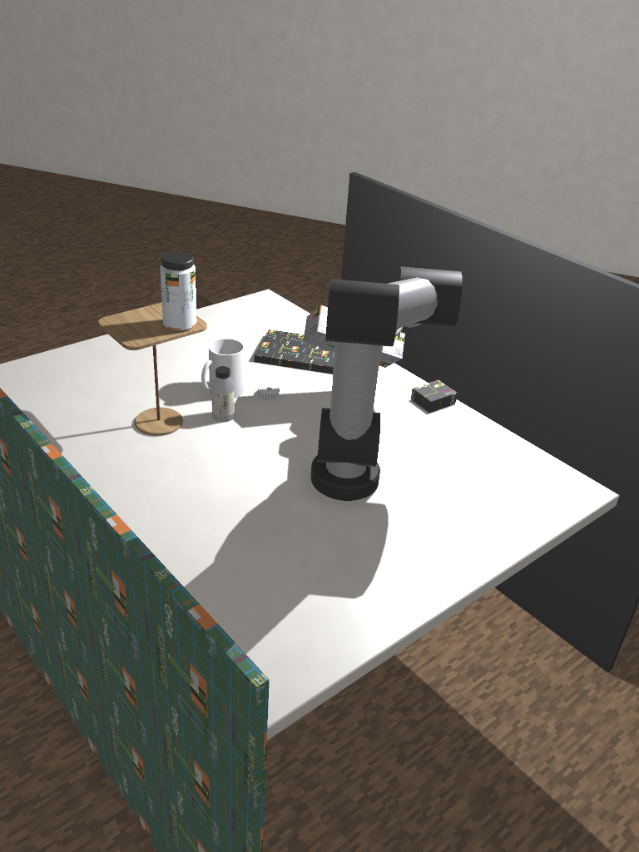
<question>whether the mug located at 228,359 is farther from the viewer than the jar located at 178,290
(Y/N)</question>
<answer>Y</answer>
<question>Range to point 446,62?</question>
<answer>about 4.26 m</answer>
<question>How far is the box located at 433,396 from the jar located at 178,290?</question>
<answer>about 0.63 m</answer>
